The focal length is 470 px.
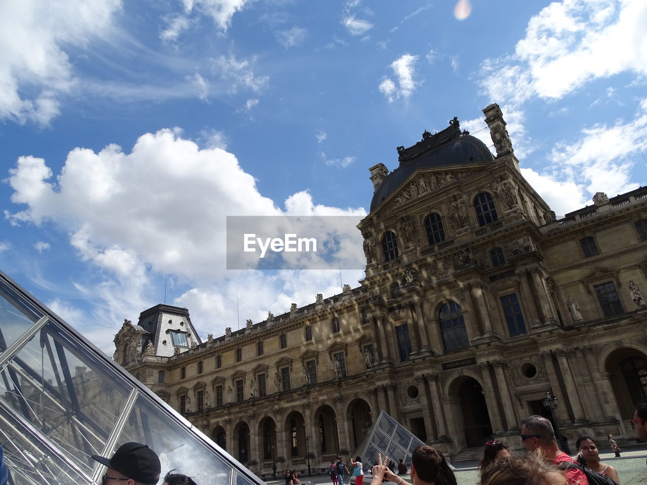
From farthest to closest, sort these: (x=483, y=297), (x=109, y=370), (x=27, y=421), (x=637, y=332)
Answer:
(x=483, y=297) > (x=637, y=332) > (x=109, y=370) > (x=27, y=421)

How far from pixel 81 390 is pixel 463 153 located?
119ft

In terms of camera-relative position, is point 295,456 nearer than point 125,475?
No

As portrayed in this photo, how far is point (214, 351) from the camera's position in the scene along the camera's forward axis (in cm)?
5362

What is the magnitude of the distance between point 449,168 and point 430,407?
58.5ft

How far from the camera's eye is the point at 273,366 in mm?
46938

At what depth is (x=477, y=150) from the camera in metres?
37.0

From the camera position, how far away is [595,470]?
19.0ft

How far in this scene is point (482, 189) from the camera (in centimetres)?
3509

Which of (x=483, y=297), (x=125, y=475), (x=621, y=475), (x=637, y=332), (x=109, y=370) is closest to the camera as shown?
(x=125, y=475)

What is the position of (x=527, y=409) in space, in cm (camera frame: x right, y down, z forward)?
(1240, 1019, 2862)

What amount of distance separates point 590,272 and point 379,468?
103 feet

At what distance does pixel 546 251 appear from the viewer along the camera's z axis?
109 ft

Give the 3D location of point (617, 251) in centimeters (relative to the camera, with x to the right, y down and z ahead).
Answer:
(1867, 59, 2991)

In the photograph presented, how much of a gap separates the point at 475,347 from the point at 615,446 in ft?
36.9

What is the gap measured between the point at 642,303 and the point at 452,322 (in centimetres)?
1138

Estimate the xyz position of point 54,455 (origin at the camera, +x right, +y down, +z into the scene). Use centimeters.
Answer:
(-227, 181, 398)

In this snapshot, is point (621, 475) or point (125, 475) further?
point (621, 475)

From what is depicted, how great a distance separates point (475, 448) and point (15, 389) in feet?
99.5

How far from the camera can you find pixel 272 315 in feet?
164

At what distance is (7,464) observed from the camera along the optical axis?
3.53 meters

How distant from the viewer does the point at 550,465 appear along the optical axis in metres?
2.32

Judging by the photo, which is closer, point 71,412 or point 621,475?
point 71,412
